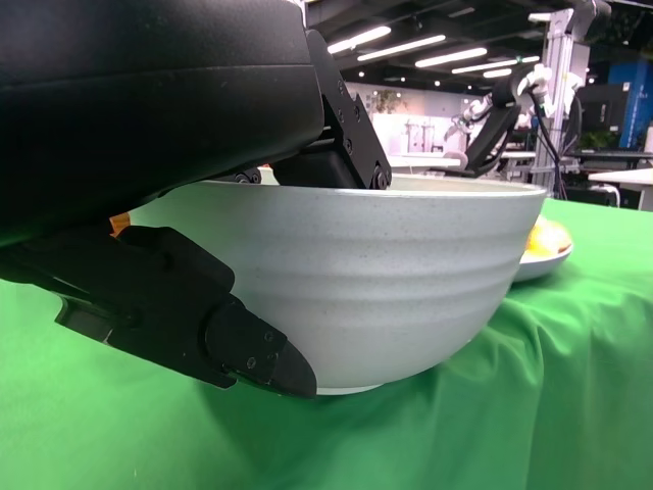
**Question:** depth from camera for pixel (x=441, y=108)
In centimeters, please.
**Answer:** 594.8 centimeters.

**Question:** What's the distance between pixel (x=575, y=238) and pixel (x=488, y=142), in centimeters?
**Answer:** 155.7 centimeters.

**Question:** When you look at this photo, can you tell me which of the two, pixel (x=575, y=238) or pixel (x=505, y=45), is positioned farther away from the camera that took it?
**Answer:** Pixel (x=505, y=45).

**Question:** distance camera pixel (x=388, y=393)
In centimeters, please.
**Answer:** 19.1 centimeters.

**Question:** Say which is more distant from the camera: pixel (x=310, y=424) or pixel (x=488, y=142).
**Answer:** Pixel (x=488, y=142).

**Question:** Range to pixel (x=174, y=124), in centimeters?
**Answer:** 7.9 centimeters.

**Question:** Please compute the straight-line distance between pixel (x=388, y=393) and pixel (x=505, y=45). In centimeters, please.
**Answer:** 675.9 centimeters.

